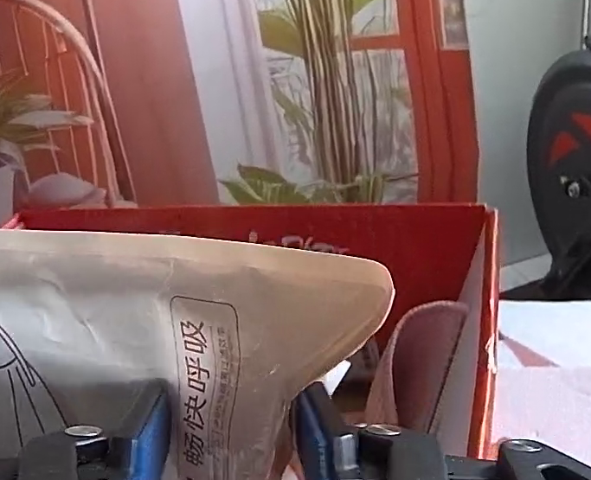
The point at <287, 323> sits 13.1 cm from the camera.
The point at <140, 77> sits 78.7 cm from the camera.
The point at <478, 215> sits 32.3 cm from the camera.
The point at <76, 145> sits 80.4 cm from the camera.
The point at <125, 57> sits 77.1 cm from the camera.
